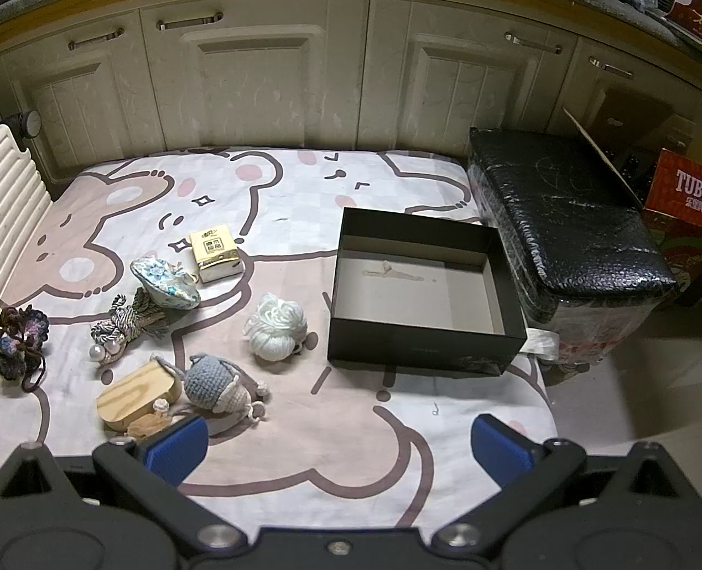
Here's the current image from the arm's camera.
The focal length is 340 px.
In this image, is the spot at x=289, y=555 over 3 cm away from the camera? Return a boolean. true
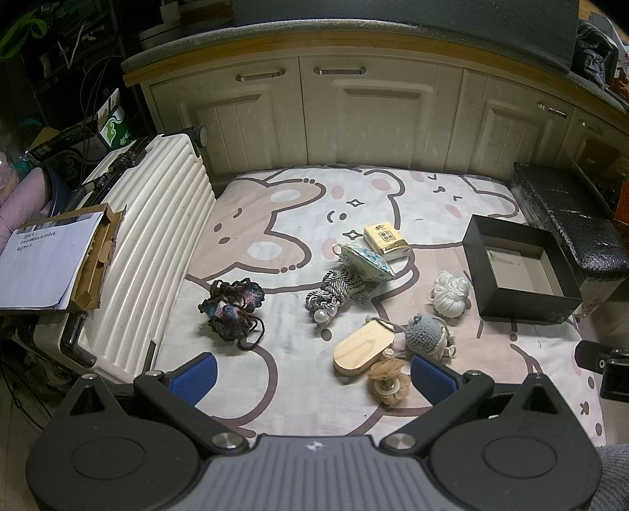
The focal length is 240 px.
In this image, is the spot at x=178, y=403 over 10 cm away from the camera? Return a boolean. false
